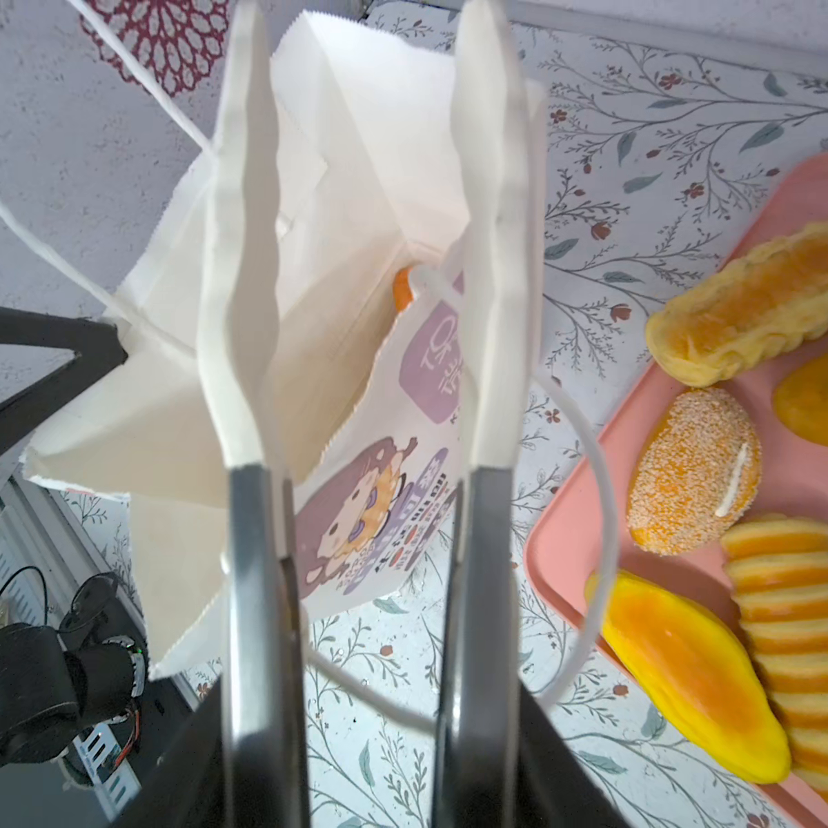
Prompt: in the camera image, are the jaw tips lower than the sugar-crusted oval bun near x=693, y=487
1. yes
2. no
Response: 1

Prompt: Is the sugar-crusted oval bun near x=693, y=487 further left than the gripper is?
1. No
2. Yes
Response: 1

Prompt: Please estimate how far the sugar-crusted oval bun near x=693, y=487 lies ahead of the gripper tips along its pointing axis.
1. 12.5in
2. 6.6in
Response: 2

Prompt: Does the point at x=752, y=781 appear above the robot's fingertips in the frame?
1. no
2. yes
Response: 1

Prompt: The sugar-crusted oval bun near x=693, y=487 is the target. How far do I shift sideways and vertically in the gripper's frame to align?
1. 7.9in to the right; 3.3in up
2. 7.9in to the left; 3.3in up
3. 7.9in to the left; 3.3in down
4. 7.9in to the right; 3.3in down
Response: 4

